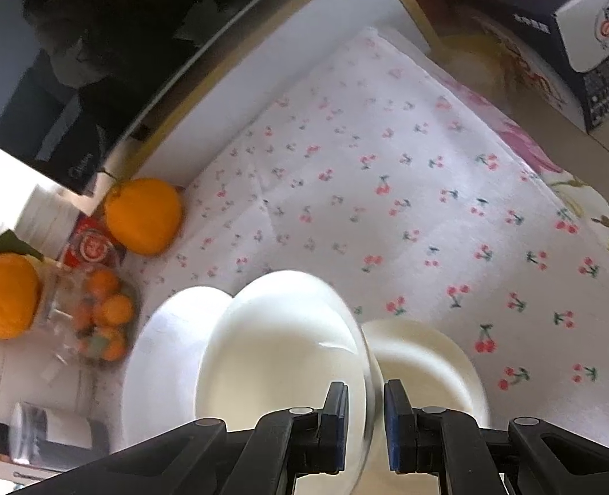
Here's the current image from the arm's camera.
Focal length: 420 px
**Find the depth of point 48,182. [cm] Roughly is fine. Digits only.**
51

**Depth reading at point 319,337, in cm? Roughly is fine. Digits only.**
17

**How far does point 154,126 lie from the point of view of this shot, in cm? Roughly is fine. Digits only.**
53

**From this vantage point, how far off is point 264,402, in cm? Roughly is fine. Digits only.**
18

**For point 402,440 and point 501,11, which is farther from the camera?**
point 501,11

**How much distance separates the camera from point 480,281, in cm? Roughly is fine. Digits only.**
25

**how far point 501,11 from point 480,281
[cm] Roughly is fine. Digits only.**
47

**Say how far point 402,440 is from point 154,126. [cm] Roughly is fine. Digits only.**
53

